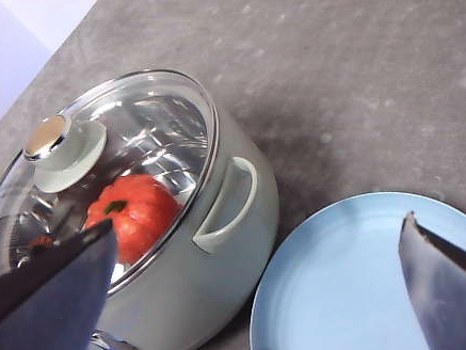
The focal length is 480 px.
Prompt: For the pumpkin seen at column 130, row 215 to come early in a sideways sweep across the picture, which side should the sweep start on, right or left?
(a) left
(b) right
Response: a

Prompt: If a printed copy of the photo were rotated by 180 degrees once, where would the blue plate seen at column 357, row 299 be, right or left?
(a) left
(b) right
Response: a

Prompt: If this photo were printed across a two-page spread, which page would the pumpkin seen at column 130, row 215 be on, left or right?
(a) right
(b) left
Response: b

